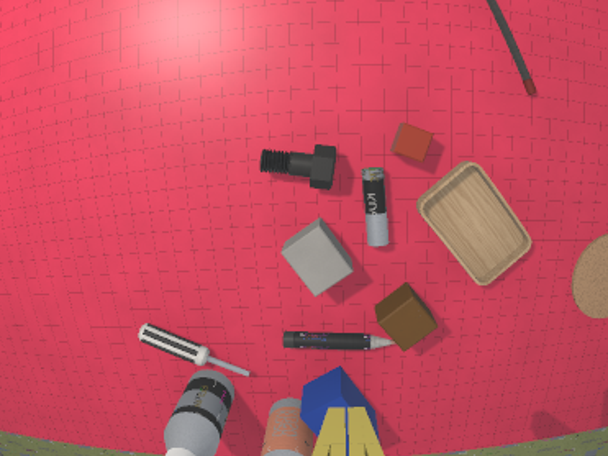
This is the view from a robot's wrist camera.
Let me know the depth of the block at (317, 256). 0.334 m
Tell me the distance from the viewpoint to pixel (228, 122). 0.351 m
Tell me the distance from the viewpoint to the marker at (333, 340). 0.374 m
distance from camera to the tray at (474, 222)? 0.352 m
Please report the distance between the lens and the bolt at (304, 164). 0.330 m
